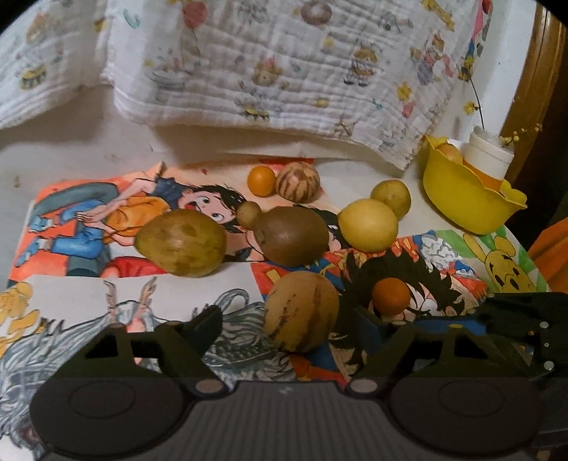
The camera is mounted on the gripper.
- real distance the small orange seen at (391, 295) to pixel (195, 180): 24.5 cm.
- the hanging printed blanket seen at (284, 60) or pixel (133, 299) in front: Pixel (133, 299).
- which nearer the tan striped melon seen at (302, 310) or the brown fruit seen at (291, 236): The tan striped melon.
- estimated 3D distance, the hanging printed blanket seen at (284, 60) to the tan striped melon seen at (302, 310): 24.0 cm.
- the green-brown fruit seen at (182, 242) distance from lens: 17.2 cm.
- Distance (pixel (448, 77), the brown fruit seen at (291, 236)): 34.9 cm.
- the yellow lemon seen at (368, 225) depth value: 24.6 cm.
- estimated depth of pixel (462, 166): 29.0 cm.
